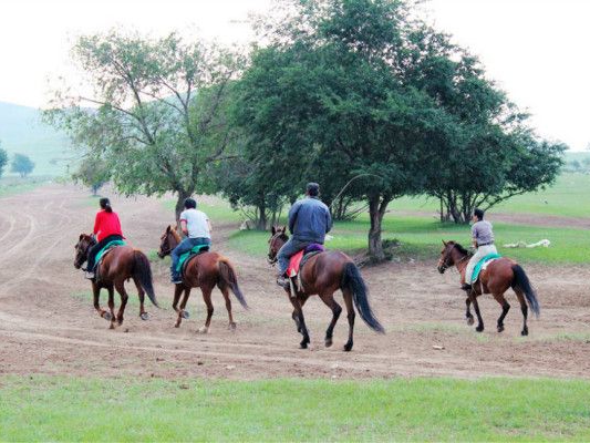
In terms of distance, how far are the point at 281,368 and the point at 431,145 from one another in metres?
18.5

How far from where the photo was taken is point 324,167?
30.4 meters

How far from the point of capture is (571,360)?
1415cm

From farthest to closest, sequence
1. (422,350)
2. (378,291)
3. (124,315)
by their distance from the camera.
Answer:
(378,291) → (124,315) → (422,350)

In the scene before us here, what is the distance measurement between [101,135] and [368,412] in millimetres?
29909

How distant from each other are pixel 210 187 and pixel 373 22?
13.1 metres

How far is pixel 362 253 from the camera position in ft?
110

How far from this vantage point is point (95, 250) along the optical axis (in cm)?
1844

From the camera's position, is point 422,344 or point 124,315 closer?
point 422,344

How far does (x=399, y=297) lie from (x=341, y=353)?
11384mm

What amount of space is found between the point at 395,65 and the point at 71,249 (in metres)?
20.0

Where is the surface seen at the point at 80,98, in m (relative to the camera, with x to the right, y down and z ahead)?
(-9.86, -5.67, 36.51)

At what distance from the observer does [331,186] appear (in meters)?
30.7

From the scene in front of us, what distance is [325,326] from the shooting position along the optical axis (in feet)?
61.6

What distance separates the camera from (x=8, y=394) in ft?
35.2

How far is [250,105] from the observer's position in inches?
1237

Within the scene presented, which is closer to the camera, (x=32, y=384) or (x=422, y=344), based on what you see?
(x=32, y=384)

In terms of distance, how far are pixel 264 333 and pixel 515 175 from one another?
34086 millimetres

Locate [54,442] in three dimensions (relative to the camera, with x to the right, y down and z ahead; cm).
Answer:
(-249, 229, 824)

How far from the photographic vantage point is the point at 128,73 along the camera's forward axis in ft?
119

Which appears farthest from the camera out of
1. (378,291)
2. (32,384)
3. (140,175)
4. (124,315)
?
(140,175)

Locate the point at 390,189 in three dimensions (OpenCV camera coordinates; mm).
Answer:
(3619, -1199, 30201)
